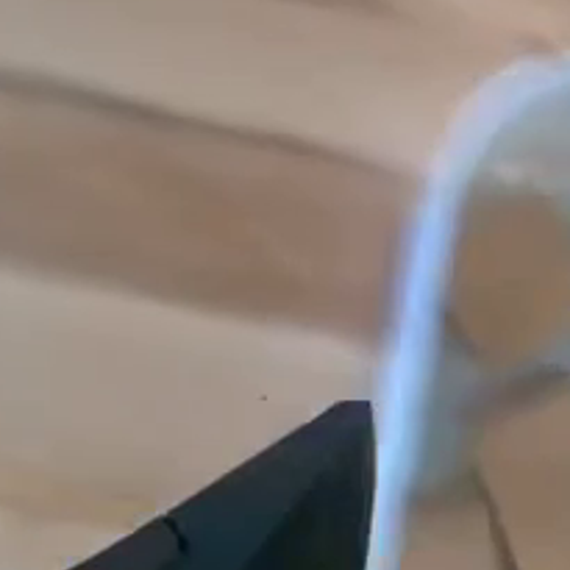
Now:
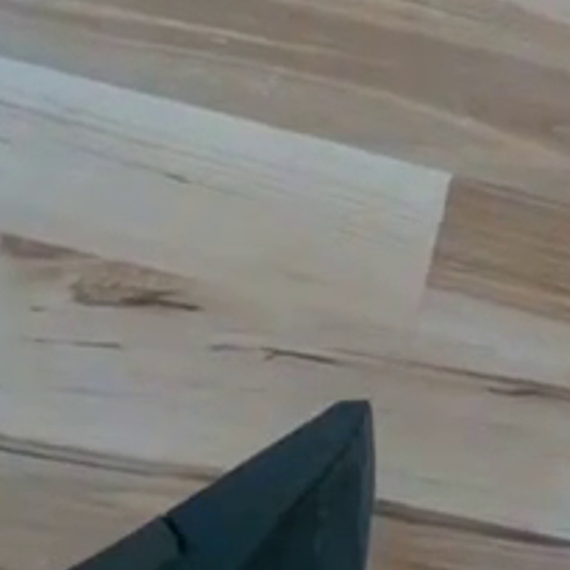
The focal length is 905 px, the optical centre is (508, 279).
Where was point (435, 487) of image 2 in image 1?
[192, 88]
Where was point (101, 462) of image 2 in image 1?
out of view
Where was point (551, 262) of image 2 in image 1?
out of view
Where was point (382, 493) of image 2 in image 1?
[132, 91]
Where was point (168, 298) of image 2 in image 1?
out of view
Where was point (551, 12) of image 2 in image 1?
out of view
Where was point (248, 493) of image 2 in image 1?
on the gripper
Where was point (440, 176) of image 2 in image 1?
out of view
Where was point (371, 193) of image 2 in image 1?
out of view
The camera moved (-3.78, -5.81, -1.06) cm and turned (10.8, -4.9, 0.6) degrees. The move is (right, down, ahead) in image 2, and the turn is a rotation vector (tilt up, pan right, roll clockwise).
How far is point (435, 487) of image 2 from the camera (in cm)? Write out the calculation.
Same point in image 1: (192, 88)
Lens distortion: small
Without the rotation = (192, 88) rotated by (-10.8, 4.9, -0.6) degrees = (281, 267)
Disparity in y = 267 - 487 = -220 px
Pixels from centre = 267 - 279 = -12 px
Depth = (focal length · move down - pixels from centre · move ahead) / disparity = (905 · (-5.81) - (-12) · (-1.06)) / (-220) = (-5258.05 - 12.72) / (-220) = -5270.77 / (-220) = 24.0 cm
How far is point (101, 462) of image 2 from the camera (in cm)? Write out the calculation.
Same point in image 1: out of view, so can't triangulate
Depth by eye ≈ 22.5 cm
